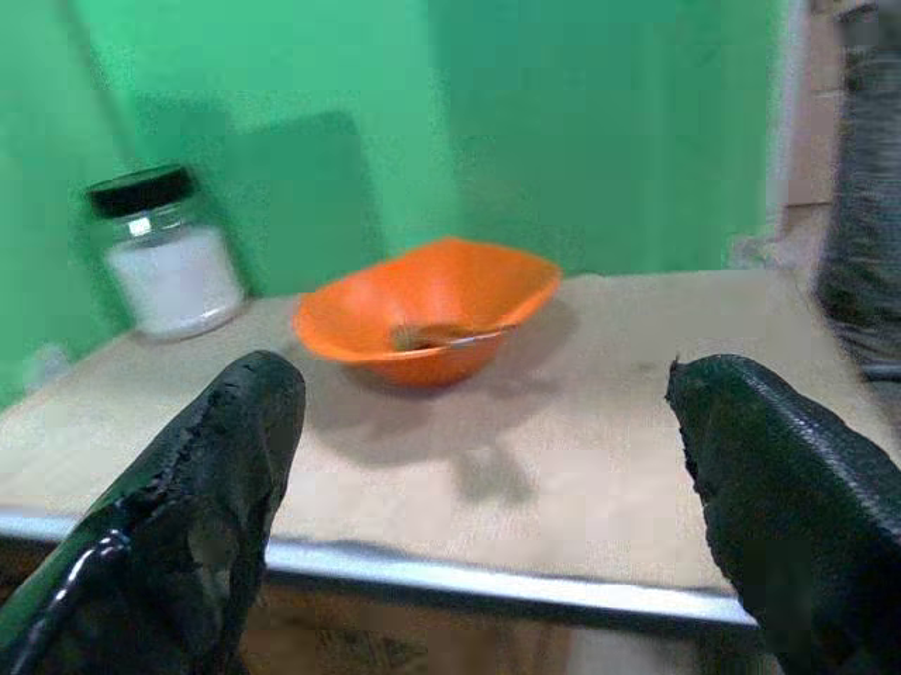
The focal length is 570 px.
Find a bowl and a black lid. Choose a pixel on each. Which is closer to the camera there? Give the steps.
Bowl: pixel (480, 287), depth ~ 45.1 cm
Black lid: pixel (161, 186), depth ~ 50.4 cm
Compare the depths: 45.1 < 50.4
Closer to the camera: bowl
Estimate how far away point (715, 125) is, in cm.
41.5
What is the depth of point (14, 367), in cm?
49.9
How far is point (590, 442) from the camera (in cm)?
31.8
